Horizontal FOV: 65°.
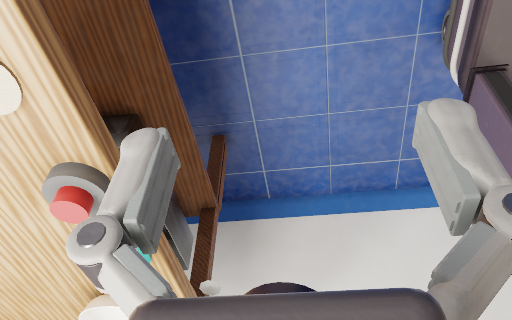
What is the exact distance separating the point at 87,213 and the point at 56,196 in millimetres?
50

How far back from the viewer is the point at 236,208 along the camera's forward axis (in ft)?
6.486

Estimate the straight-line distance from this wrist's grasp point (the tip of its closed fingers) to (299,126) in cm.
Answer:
155.4

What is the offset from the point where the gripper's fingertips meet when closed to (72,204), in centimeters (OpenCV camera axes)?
(-27.8, 7.3, 47.3)

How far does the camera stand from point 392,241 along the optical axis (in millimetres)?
1729

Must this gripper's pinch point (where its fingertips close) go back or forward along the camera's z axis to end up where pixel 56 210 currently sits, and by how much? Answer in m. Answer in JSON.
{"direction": "forward", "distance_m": 0.484}

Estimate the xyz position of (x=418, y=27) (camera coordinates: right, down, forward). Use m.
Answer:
(0.538, -0.438, 1.343)

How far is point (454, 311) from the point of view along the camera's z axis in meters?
0.073

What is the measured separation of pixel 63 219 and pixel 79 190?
0.056 metres

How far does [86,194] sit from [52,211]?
5.5 cm

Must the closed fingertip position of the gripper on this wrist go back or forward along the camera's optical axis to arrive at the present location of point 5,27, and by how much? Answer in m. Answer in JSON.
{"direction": "forward", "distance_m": 0.339}

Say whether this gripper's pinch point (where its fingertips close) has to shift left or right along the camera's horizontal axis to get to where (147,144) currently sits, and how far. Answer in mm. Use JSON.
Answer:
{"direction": "left", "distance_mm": 40}

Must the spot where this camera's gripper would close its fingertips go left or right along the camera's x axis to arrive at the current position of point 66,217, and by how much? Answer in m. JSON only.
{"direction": "left", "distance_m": 0.297}

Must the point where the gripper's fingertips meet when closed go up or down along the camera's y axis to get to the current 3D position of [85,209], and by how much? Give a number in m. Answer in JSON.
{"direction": "down", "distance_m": 0.081}

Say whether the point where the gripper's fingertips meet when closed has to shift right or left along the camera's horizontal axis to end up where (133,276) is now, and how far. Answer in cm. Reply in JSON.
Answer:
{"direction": "left", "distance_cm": 3.5}

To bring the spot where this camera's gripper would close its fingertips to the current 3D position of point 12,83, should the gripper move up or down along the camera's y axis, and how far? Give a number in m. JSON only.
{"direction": "up", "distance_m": 0.087}

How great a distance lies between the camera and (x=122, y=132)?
1075 millimetres

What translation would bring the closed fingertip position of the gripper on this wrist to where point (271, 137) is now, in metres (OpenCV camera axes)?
(0.055, -0.087, 1.587)

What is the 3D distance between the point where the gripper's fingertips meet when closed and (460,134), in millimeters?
45

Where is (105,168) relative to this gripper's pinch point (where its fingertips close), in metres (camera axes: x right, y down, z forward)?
(-0.240, 0.021, 0.500)
